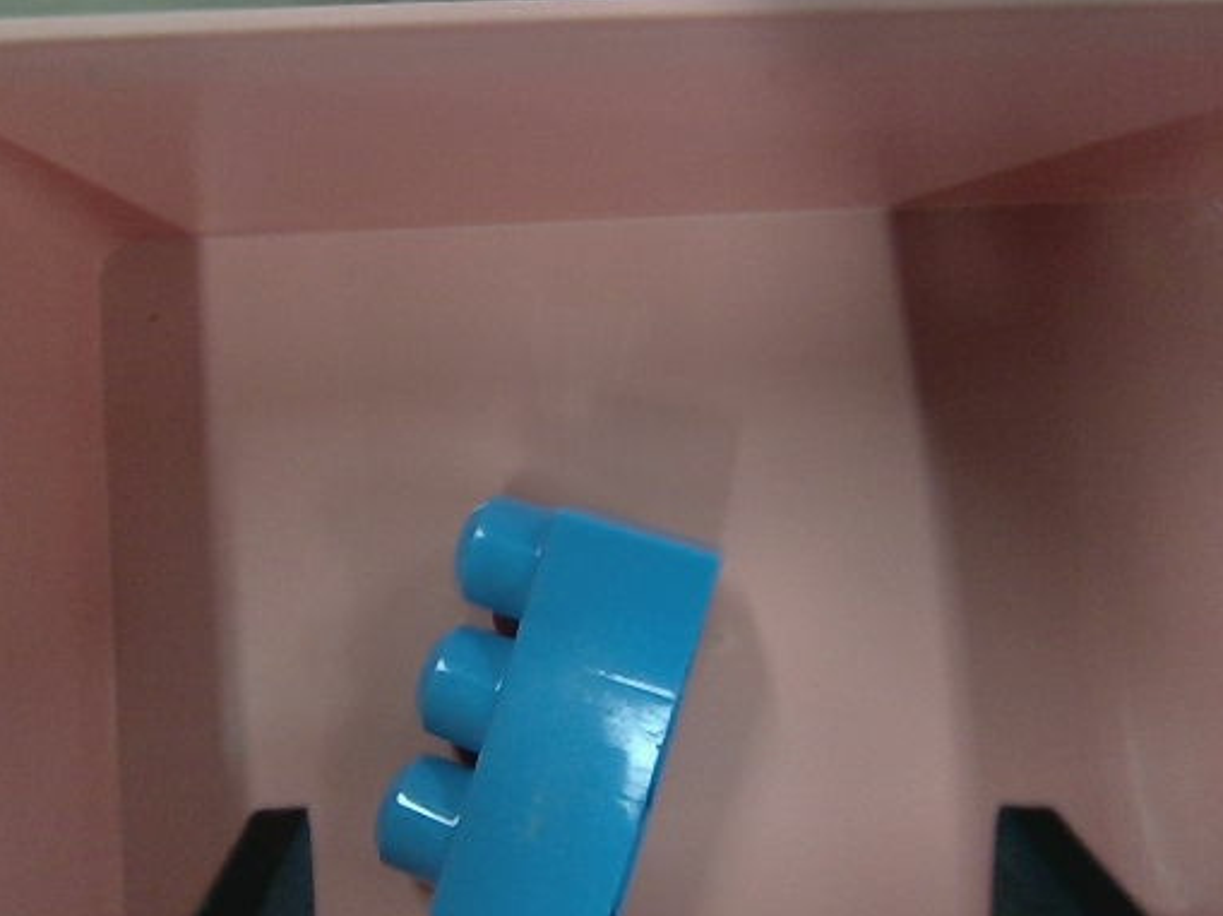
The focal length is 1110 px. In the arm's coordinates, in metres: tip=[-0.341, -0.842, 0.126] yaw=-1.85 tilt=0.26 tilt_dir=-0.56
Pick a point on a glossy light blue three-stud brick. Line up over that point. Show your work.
Glossy light blue three-stud brick: pixel (525, 837)
Where the gripper would land: (610, 739)
Error right in the image ≈ -0.018 m
Error up in the image ≈ -0.020 m
Image right, in the arm's axes = (cos(yaw), sin(yaw)) = (cos(-1.85), sin(-1.85)) = (-0.276, -0.961)
Image up, in the arm's axes = (-sin(yaw), cos(yaw)) = (0.961, -0.276)
Move = error right · image right + error up · image up = -0.018 · (-0.276, -0.961) + (-0.020) · (0.961, -0.276) = (-0.014, 0.023) m
Goal = tip + move = (-0.341, -0.842) + (-0.014, 0.023) = (-0.355, -0.819) m
Length of the move = √((-0.014)² + 0.023²) = 0.027 m
Already lined up (within 0.02 m)? 0.027 ≥ 0.02, so no
